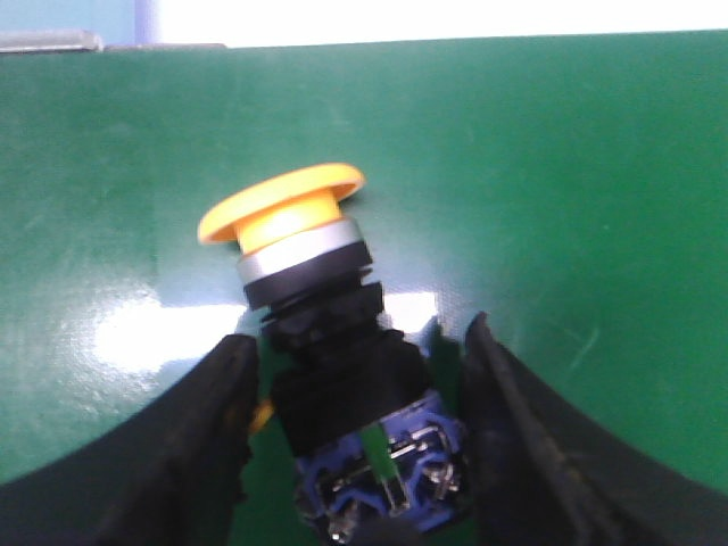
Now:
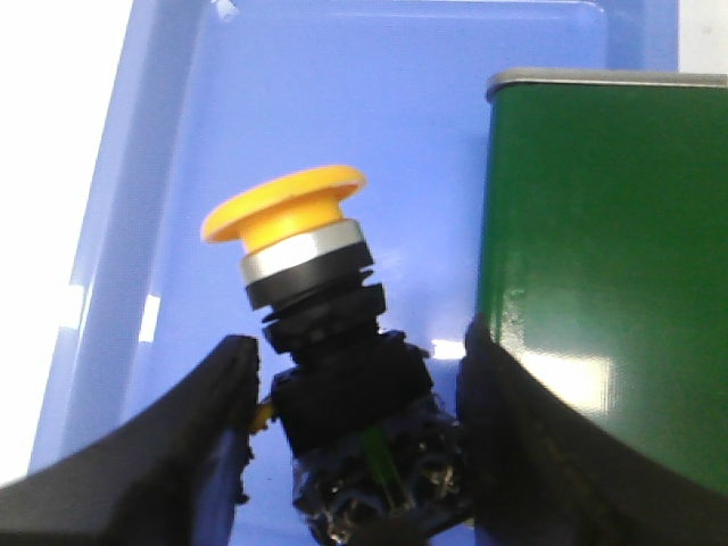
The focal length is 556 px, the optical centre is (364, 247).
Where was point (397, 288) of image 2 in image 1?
out of view
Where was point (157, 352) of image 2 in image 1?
out of view
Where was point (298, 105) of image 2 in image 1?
out of view
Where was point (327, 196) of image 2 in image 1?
moved
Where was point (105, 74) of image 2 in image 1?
out of view
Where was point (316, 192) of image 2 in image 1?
moved
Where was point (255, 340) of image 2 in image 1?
on the gripper
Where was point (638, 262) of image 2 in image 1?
out of view
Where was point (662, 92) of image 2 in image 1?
out of view
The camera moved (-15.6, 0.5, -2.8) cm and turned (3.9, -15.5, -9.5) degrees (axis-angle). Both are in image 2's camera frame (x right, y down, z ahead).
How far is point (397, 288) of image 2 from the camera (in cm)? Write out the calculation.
Match in image 1: out of view, so can't triangulate
Depth ≈ 26.3 cm
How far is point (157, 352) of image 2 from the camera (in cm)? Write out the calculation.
Match in image 1: out of view, so can't triangulate
Depth ≈ 27.7 cm
